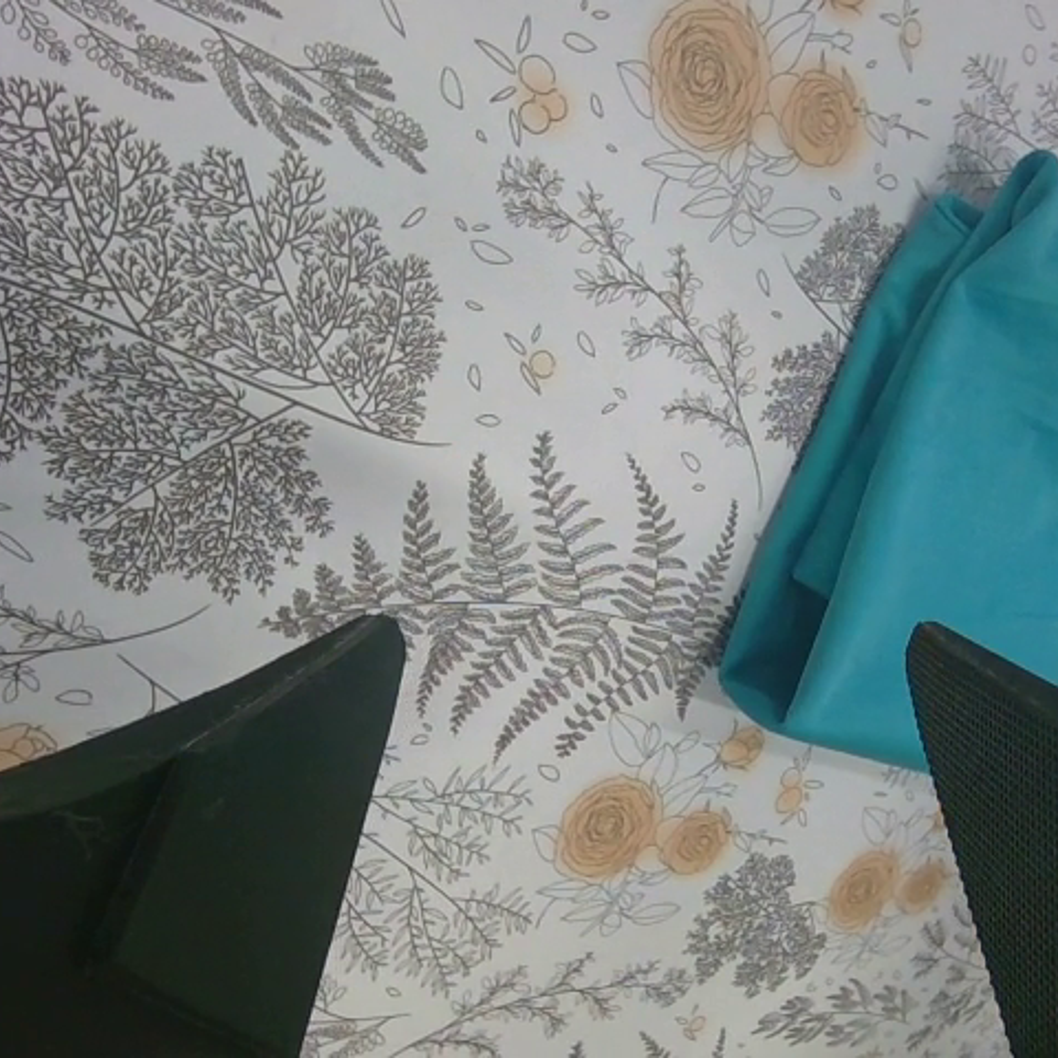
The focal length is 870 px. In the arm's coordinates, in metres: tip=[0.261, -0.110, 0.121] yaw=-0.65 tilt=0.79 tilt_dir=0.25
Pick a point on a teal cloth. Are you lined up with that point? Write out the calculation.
Teal cloth: pixel (1017, 479)
Where the gripper would land if lowered vertically: (446, 509)
Gap right in the image ≈ 0.204 m
Gap up in the image ≈ -0.011 m (measured parallel to the ground, though from here the point appears above the landing spot)
Image right, in the arm's axes = (cos(yaw), sin(yaw)) = (cos(-0.65), sin(-0.65)) = (0.796, -0.605)
Image up, in the arm's axes = (-sin(yaw), cos(yaw)) = (0.605, 0.796)
Move = gap right × image right + gap up × image up = 0.204 × (0.796, -0.605) + (-0.011) × (0.605, 0.796) = (0.156, -0.132) m
Goal = tip + move = (0.261, -0.110) + (0.156, -0.132) = (0.417, -0.242) m
Length of the move = √(0.156² + (-0.132)²) = 0.204 m
Lined up (within 0.02 m)? 0.204 ≥ 0.02, so no
